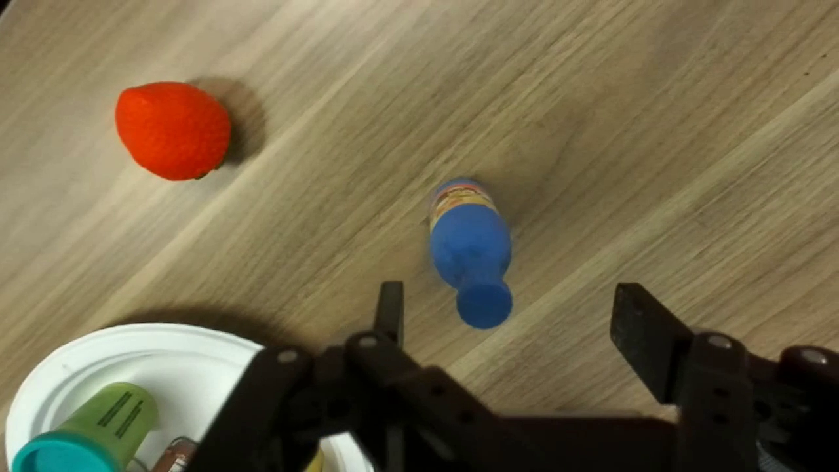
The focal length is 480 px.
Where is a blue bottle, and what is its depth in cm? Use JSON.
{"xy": [472, 242], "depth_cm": 17.3}
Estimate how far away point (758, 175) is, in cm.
24.3
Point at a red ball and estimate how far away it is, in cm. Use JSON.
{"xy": [171, 131], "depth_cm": 19.8}
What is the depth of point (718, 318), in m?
0.27
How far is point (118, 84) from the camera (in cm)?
23.2
